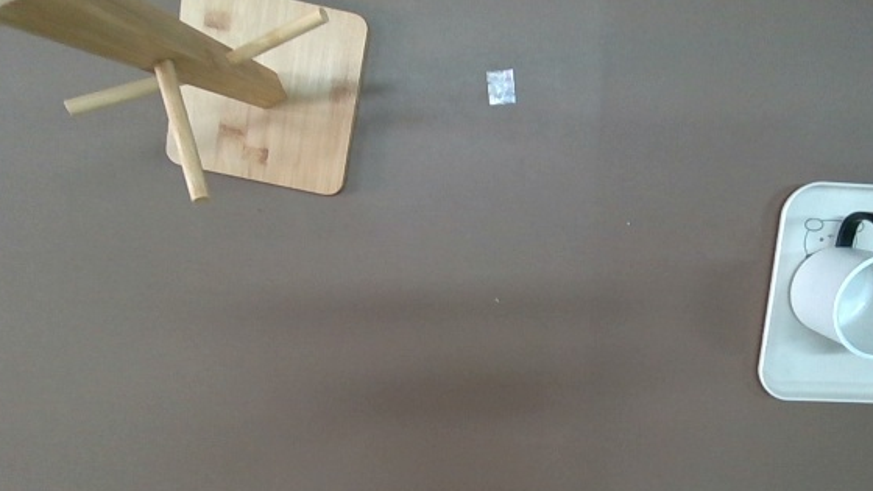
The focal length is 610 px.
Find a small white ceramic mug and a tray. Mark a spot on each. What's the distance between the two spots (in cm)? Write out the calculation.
Small white ceramic mug: at (869, 301), depth ≈ 60.3 cm
Tray: at (803, 367), depth ≈ 61.3 cm
Difference in the image plane ≈ 9.1 cm
Depth difference = 61.3 - 60.3 = 1.0 cm
Total distance = √(difference in the image plane² + depth difference²) = √(9.1² + 1.0²) = 9.2 cm
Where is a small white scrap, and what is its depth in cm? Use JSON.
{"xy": [501, 88], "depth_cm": 54.9}
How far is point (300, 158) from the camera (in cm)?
55.2
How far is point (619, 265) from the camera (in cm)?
58.7
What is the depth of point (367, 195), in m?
0.565
